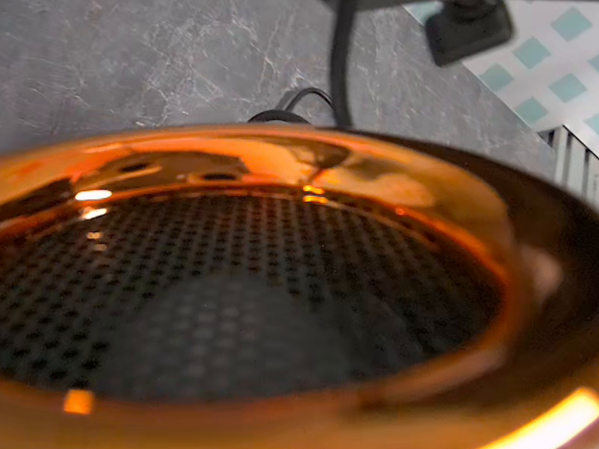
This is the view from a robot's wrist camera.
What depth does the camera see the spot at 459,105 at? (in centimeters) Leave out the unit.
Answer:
58.0
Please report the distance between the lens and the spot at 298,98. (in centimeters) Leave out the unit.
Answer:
43.6
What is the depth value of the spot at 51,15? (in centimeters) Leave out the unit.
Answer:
33.2
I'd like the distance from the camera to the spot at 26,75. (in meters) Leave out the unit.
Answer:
0.307
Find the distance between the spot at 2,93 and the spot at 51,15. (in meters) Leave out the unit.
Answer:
0.075
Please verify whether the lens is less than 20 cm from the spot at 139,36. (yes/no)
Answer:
no
